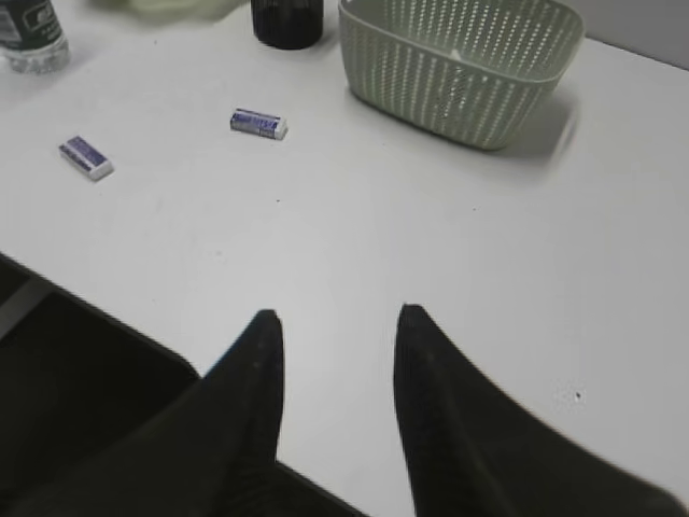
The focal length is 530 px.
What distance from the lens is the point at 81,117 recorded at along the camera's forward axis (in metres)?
0.48

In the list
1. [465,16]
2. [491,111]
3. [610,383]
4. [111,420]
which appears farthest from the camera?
[111,420]

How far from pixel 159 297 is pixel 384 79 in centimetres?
26.8

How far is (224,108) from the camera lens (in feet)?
1.65

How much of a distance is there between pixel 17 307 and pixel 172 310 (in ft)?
3.10

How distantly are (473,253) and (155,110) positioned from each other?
31.6 centimetres

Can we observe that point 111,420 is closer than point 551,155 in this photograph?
No

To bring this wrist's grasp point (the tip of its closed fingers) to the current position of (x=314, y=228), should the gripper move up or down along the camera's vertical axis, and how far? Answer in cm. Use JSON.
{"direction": "up", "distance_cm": 3.3}

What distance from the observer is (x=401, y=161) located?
478mm

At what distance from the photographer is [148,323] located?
36.4 centimetres

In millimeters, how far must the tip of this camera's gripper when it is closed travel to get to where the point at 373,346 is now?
249

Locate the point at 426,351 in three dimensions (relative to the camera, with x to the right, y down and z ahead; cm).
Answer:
(1.5, 2.1, 9.6)

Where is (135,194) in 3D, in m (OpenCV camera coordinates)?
(-0.172, -0.036, 0.431)

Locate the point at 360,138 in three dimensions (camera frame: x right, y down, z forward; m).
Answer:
(0.012, -0.093, 0.491)

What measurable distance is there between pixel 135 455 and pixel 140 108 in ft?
1.58

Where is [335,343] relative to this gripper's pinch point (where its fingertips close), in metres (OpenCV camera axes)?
(-0.007, 0.046, 0.243)

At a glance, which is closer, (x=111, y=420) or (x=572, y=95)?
(x=572, y=95)

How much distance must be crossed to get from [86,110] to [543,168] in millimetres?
420

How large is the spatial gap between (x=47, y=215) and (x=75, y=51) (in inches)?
8.49

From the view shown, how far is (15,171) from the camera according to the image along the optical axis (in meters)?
0.44

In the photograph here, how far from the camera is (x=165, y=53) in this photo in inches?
21.52

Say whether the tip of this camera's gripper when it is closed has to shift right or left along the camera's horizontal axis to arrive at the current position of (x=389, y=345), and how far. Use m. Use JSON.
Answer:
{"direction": "right", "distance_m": 0.030}

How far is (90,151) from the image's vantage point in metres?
0.44

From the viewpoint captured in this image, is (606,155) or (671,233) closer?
(671,233)

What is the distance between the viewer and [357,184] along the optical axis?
17.93 inches

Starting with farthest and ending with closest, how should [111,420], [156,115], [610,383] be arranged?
[111,420], [156,115], [610,383]

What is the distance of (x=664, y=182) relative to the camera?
0.49m
